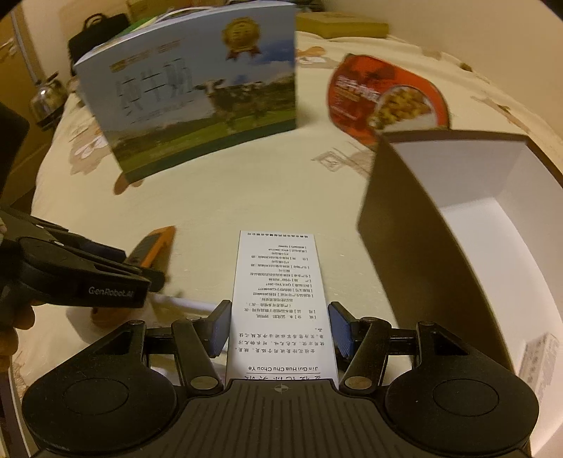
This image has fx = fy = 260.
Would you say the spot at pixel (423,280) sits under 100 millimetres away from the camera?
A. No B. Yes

A

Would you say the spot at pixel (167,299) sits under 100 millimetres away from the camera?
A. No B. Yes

A

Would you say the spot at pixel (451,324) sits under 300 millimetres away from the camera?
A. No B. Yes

B

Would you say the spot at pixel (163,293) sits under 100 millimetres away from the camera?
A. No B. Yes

A

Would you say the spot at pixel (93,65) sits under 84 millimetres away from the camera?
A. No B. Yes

A

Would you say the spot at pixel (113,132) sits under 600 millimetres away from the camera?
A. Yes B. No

A

